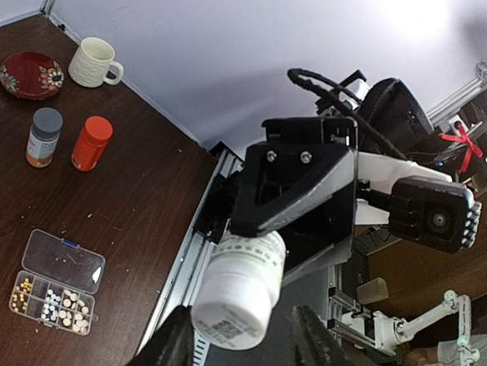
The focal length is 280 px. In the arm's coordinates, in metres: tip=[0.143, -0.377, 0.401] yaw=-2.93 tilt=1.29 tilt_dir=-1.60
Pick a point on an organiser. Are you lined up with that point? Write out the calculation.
Organiser: at (55, 287)
Spot straight below the gripper: (243, 319)
Error right in the image: about -0.056 m
Error up in the image: about 0.087 m
Image right, in the arm's axes = (cos(yaw), sin(yaw)) = (cos(-2.93), sin(-2.93)) = (-0.978, -0.210)
Image up, in the arm's axes = (-sin(yaw), cos(yaw)) = (0.210, -0.978)
Move = error right * image right + error up * image up = -0.056 * (-0.978, -0.210) + 0.087 * (0.210, -0.978) = (0.073, -0.073) m
Target = tip + move = (0.143, -0.377) + (0.073, -0.073) = (0.216, -0.450) m
Distance to move = sqrt(0.073^2 + (-0.073)^2) = 0.103 m
Lined up (within 0.02 m)? 0.103 >= 0.02, so no
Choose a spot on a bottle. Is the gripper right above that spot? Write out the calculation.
Bottle: at (44, 134)
Spot straight below the gripper: (243, 319)
Error right in the image: about -0.168 m
Error up in the image: about 0.263 m
Image right, in the arm's axes = (cos(yaw), sin(yaw)) = (cos(-2.93), sin(-2.93)) = (-0.978, -0.210)
Image up, in the arm's axes = (-sin(yaw), cos(yaw)) = (0.210, -0.978)
Move = error right * image right + error up * image up = -0.168 * (-0.978, -0.210) + 0.263 * (0.210, -0.978) = (0.220, -0.222) m
Target = tip + move = (0.143, -0.377) + (0.220, -0.222) = (0.363, -0.599) m
Distance to move = sqrt(0.220^2 + (-0.222)^2) = 0.313 m
Lined up (within 0.02 m)? 0.313 >= 0.02, so no
